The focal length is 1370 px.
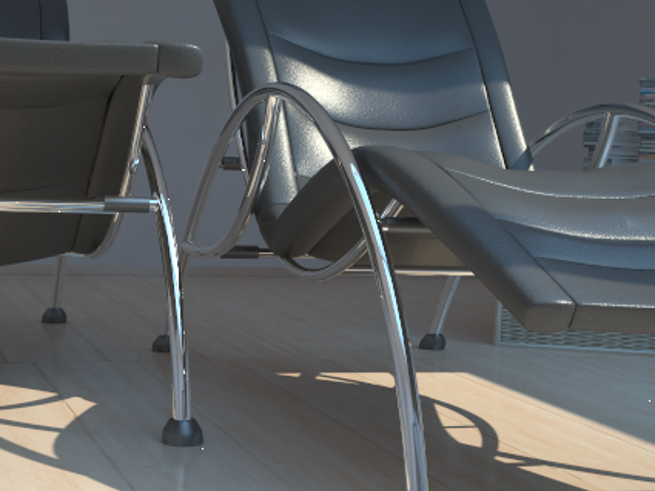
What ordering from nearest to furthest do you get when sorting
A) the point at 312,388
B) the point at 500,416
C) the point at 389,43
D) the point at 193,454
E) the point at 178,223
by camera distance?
the point at 193,454 < the point at 500,416 < the point at 312,388 < the point at 389,43 < the point at 178,223

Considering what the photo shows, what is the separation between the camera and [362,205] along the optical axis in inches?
86.3

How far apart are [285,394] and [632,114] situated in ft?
3.15

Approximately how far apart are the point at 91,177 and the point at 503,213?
109 centimetres

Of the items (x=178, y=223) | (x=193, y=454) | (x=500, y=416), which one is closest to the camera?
(x=193, y=454)

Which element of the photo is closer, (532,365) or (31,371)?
(31,371)

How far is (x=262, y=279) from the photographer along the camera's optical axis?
578 centimetres

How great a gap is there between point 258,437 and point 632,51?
11.6ft

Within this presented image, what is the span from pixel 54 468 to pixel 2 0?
1.90 m

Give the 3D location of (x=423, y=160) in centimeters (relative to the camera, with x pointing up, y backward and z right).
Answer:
(14, -222, 16)

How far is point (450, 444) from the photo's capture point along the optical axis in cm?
255

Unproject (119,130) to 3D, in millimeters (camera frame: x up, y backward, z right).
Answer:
(231, -2729, -415)

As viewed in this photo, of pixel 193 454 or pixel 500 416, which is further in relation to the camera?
pixel 500 416

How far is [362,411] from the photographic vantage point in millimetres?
2845

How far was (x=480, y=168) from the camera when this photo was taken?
7.45ft

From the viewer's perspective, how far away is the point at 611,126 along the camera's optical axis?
2944 millimetres

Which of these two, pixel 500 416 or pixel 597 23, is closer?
pixel 500 416

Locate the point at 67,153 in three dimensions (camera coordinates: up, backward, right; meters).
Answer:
(0.19, -2.75, -0.52)

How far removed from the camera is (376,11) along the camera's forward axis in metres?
3.38

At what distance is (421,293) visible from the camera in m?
5.45

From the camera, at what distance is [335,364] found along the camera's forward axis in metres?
3.49

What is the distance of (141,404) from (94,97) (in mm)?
653

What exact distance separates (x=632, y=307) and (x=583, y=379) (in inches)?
61.4
